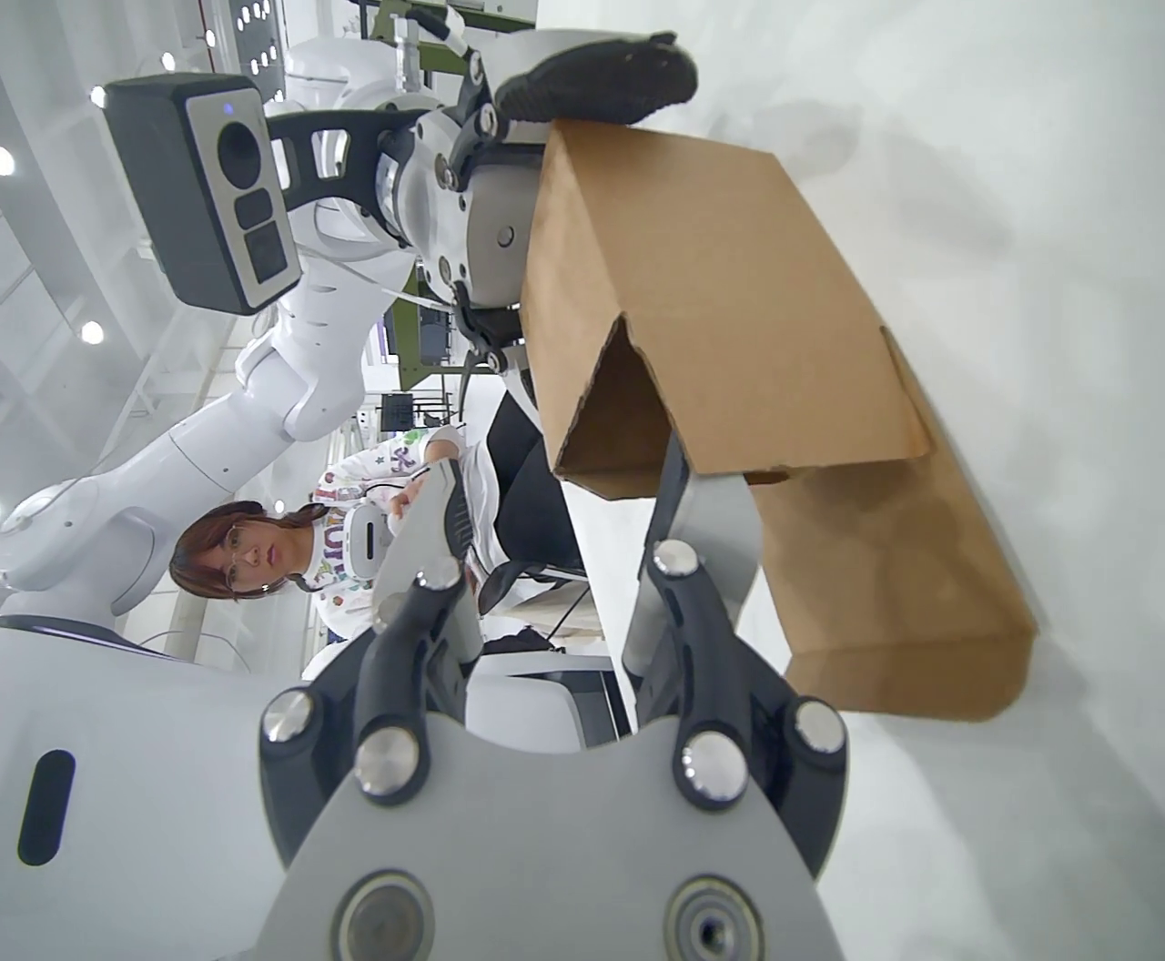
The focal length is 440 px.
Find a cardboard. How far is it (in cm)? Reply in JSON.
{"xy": [689, 295], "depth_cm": 10.2}
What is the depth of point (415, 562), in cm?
9.3
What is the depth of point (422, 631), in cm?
7.3
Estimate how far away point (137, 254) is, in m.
4.227
